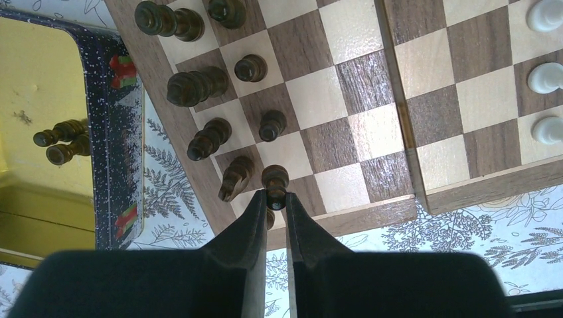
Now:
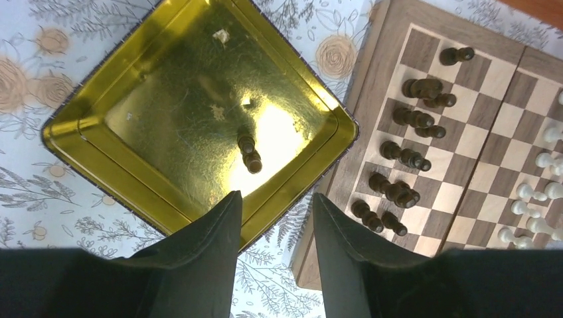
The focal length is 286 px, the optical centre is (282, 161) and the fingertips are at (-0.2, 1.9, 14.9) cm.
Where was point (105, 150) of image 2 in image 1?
out of view
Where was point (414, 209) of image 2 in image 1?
[304, 83]
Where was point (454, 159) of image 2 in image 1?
out of view
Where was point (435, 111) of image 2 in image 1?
out of view
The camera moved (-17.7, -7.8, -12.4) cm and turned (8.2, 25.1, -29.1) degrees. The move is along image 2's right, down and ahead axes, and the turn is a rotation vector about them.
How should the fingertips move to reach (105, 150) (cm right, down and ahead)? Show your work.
In image 1: out of view, so can't triangulate
Depth by eye ≈ 24.2 cm
Right of the camera ≈ -15.2 cm
Down from the camera ≈ -1.0 cm
From the fingertips = (right, down, depth) - fingertips = (-15.2, -1.0, 24.2) - (-0.2, 1.9, 14.9) = (-15.0, -2.9, 9.3) cm
Would closing now pinch that exact spot? no
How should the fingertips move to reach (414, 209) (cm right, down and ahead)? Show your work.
In image 1: (304, 83)
Lens distortion: small
With the camera's turn undone = (304, 83) rotated by (-8.2, -25.1, 29.1) degrees = (207, 111)
Parallax in x = 207 - 414 = -207 px
Pixels from centre = 207 - 282 = -75 px
Depth = (focal length × move right - pixels from centre × move ahead) / parallax = (286 × (-17.7) - (-75) × (-12.4)) / (-207) = (-5062.2 - 930) / (-207) = -5992.2 / (-207) = 28.9 cm
Right of the camera = (x - centre x) × depth / focal length = (414 - 282) × 28.9 / 286 = 13.3 cm
Down from the camera = (y - centre y) × depth / focal length = (209 - 161) × 28.9 / 286 = 4.9 cm
From the fingertips = (right, down, depth) - fingertips = (13.3, 4.9, 28.9) - (-0.2, 1.9, 14.9) = (13.5, 3.0, 14.0) cm
Would closing now pinch that exact spot? no
